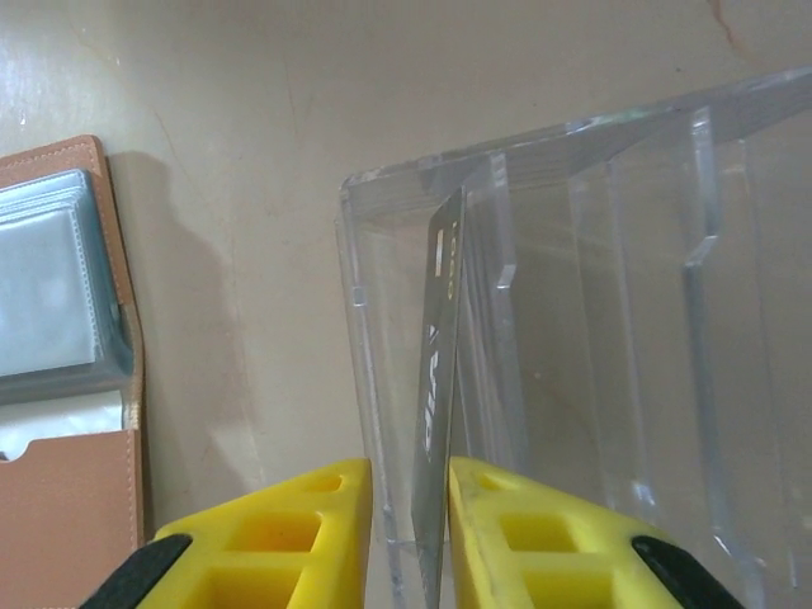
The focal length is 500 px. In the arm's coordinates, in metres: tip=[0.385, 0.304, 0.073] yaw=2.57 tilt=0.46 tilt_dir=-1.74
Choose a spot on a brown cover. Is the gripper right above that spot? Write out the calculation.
Brown cover: pixel (71, 513)
Going straight down, the gripper lands at: (444, 409)
Offset right in the picture: about -0.130 m
Offset up in the picture: about -0.043 m
Picture right, in the arm's axes = (cos(yaw), sin(yaw)) = (cos(2.57), sin(2.57)) = (-0.841, 0.541)
Picture up, in the arm's axes = (-sin(yaw), cos(yaw)) = (-0.541, -0.841)
Move = offset right * picture right + offset up * picture up = -0.130 * (-0.841, 0.541) + (-0.043) * (-0.541, -0.841) = (0.133, -0.034) m
New position = tip + move = (0.385, 0.304) + (0.133, -0.034) = (0.518, 0.270) m
Length of the move = sqrt(0.133^2 + (-0.034)^2) = 0.137 m
Lined up (within 0.02 m)? 0.137 >= 0.02, so no
